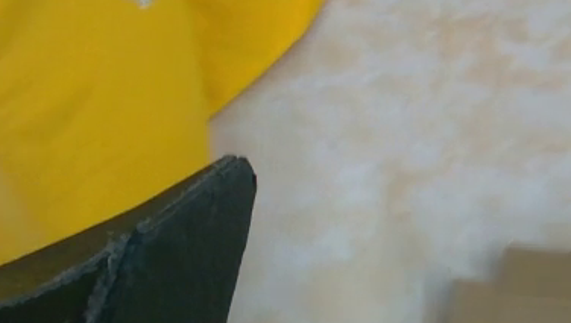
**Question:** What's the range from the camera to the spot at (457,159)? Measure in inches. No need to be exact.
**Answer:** 16 in.

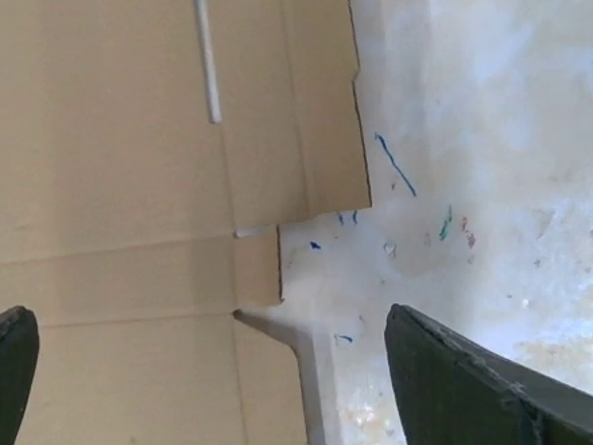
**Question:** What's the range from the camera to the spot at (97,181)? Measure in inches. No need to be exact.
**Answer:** 9 in.

